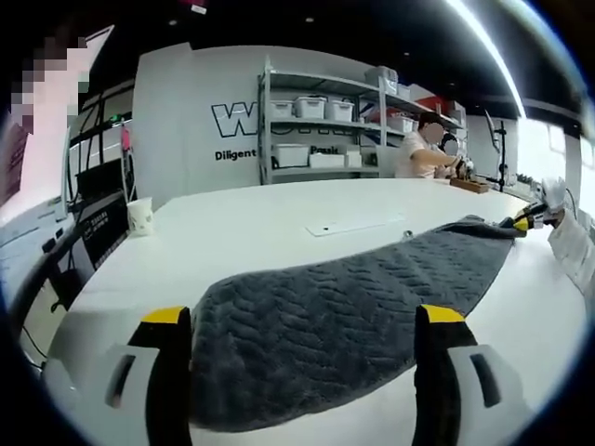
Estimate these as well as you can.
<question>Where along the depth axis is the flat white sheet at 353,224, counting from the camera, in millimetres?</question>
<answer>416 mm</answer>
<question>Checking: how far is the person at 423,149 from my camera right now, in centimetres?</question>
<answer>118.7 cm</answer>
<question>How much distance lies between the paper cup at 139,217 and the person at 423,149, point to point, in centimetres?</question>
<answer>163.3 cm</answer>
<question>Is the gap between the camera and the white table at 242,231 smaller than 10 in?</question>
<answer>no</answer>
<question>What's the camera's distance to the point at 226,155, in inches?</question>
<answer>91.1 in</answer>
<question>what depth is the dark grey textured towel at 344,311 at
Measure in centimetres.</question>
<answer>17.4 cm</answer>
